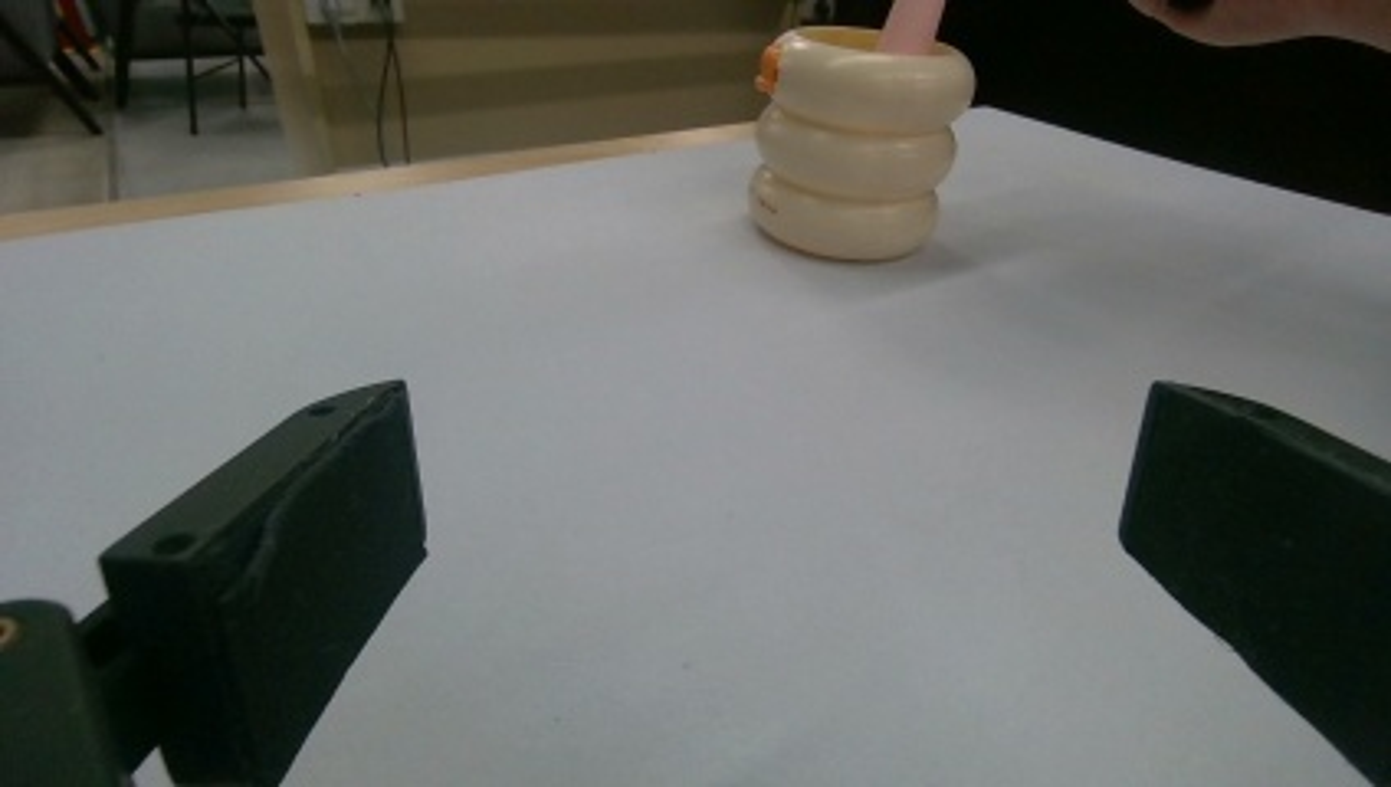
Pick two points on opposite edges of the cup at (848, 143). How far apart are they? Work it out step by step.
Actual size: about 9.5 cm
Endpoints: (760, 135), (953, 154)
Size in the image = sqrt((953 - 760)^2 + (154 - 135)^2) = 194 px
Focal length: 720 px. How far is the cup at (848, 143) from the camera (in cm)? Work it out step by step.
Distance = focal length * actual size / size in the image = 720 * 9.5 / 194 = 35.3 cm
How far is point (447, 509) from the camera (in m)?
0.209
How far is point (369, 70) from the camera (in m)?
1.390
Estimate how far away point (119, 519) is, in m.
0.195
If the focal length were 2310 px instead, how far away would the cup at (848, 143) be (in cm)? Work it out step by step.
Distance = focal length * actual size / size in the image = 2310 * 9.5 / 194 = 113.1 cm
